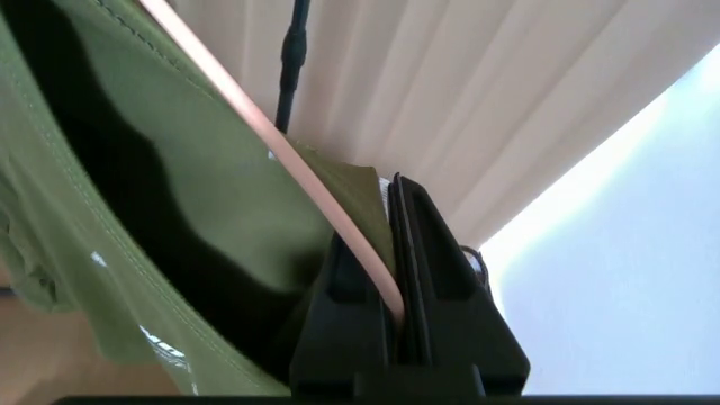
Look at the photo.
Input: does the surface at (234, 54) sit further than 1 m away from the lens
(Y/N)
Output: N
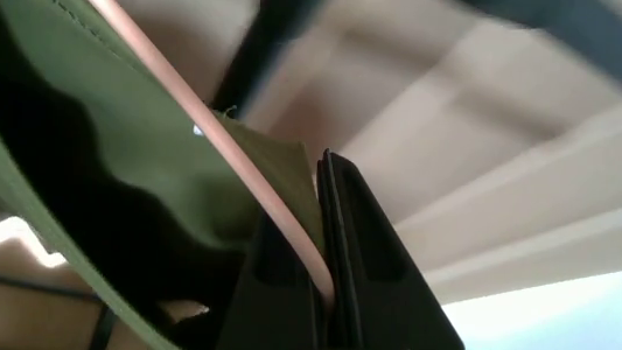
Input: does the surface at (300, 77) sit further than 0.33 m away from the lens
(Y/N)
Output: Y
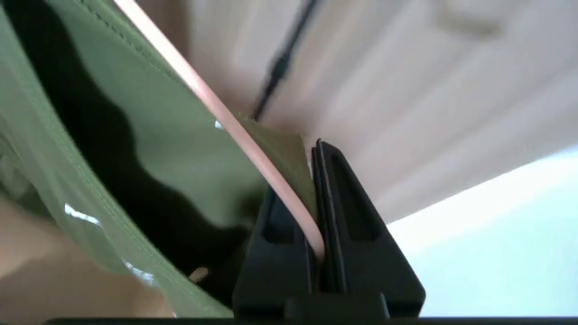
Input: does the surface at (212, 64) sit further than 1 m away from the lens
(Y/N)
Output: N
